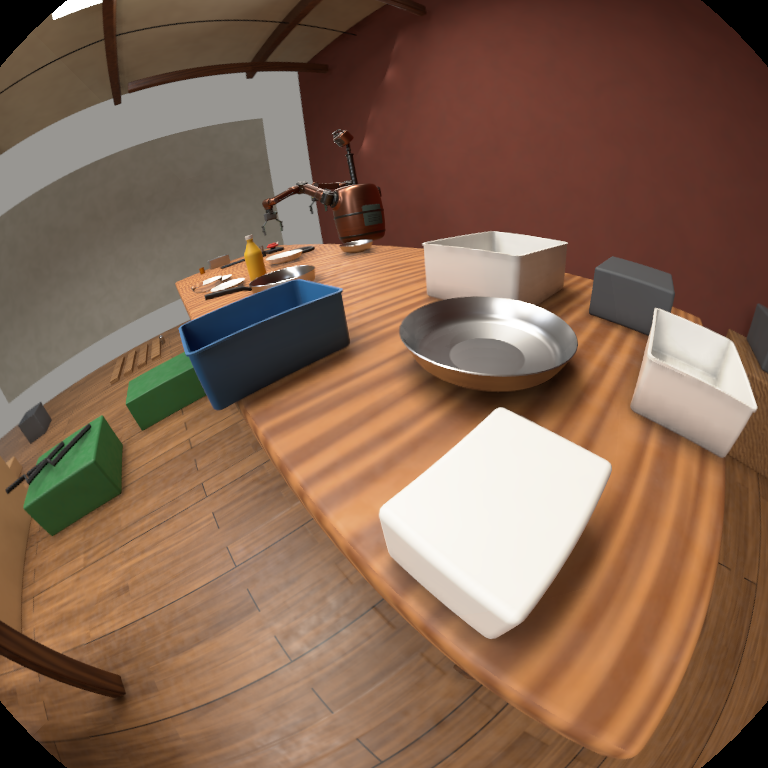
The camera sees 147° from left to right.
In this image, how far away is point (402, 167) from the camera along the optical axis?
10.049 ft

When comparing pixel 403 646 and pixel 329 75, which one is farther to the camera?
pixel 329 75

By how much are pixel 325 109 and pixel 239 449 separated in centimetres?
509.4

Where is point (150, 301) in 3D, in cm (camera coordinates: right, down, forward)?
(-561.8, -198.5, 550.7)

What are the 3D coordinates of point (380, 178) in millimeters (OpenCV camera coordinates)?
(-47, -2785, 3412)

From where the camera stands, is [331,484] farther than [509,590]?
Yes

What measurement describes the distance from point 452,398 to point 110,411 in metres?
3.366

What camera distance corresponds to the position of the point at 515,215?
2404mm

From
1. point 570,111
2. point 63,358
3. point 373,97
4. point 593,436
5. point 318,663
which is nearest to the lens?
point 593,436

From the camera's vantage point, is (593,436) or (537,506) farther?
(593,436)

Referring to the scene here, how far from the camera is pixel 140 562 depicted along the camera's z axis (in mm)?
954

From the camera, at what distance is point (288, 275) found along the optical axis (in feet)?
3.776

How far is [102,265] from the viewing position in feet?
14.147

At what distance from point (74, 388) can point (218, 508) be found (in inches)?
166.51

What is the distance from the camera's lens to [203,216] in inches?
219.01

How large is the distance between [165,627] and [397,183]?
4.534 m

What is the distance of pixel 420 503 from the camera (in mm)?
186

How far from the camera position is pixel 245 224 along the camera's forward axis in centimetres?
636.2

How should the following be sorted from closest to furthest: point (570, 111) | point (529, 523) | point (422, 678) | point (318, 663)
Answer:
point (529, 523) → point (422, 678) → point (318, 663) → point (570, 111)

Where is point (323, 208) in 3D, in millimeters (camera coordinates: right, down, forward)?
(-1086, -3152, 4687)

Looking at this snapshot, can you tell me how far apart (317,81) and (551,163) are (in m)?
4.162

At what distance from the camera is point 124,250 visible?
15.001 ft

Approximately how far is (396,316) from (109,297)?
7837 mm
